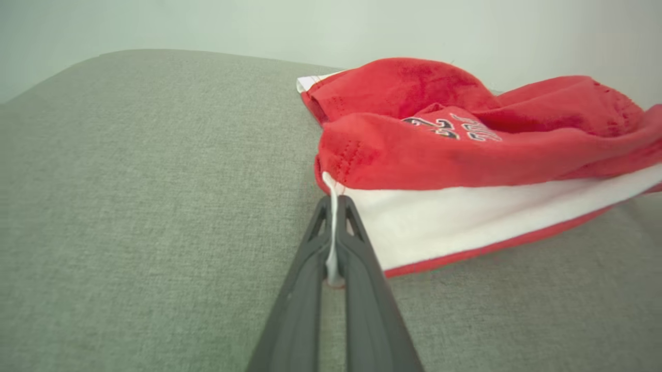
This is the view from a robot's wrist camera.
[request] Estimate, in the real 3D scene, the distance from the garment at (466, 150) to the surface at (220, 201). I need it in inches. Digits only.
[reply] 5.4
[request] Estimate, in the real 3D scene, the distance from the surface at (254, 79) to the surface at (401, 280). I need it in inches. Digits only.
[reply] 9.2
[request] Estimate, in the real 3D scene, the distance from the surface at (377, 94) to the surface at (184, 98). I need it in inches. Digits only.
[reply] 6.6
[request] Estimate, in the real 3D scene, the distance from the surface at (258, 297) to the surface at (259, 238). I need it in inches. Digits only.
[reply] 1.2
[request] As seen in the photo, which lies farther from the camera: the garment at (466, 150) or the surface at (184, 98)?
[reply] surface at (184, 98)
